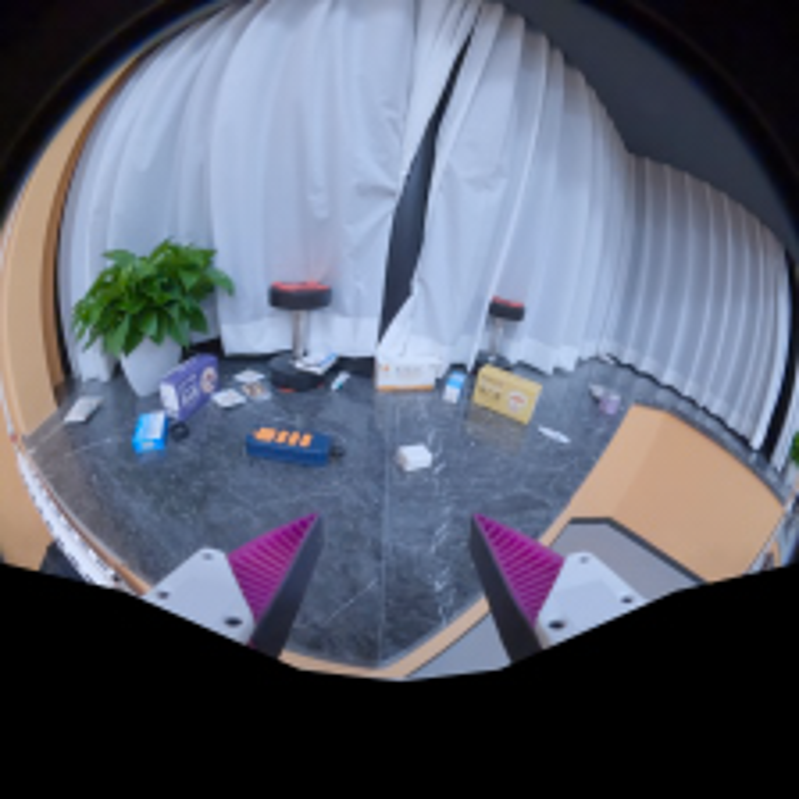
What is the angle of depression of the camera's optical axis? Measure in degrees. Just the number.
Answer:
27
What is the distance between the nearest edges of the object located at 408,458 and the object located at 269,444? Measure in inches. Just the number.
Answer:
5
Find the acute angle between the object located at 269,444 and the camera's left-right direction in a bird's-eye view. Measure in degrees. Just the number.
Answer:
3
